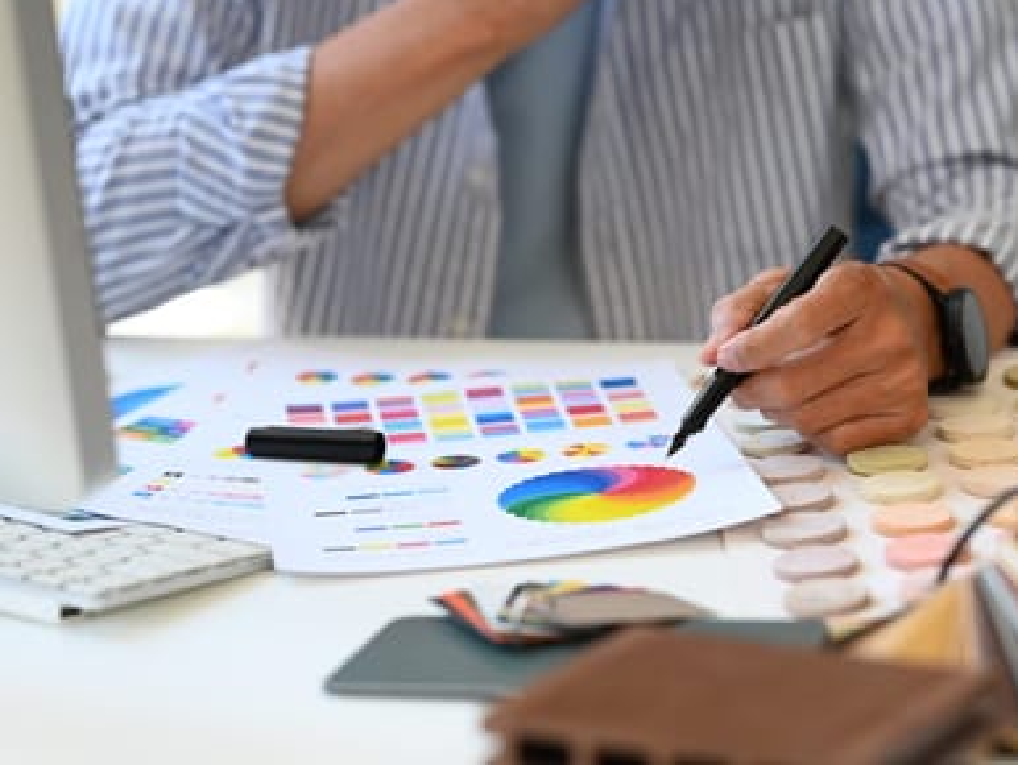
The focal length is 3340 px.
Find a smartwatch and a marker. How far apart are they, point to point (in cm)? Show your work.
Smartwatch: at (956, 333), depth ≈ 152.1 cm
Marker: at (771, 304), depth ≈ 146.2 cm
Difference in the image plane ≈ 8.6 cm
Depth difference = 152.1 - 146.2 = 5.9 cm
Distance = sqrt(difference in the image plane^2 + depth difference^2) = sqrt(8.6^2 + 5.9^2) = 10.4 cm
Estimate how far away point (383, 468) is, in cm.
143.2
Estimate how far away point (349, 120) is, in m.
1.733
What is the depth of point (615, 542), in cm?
133.3
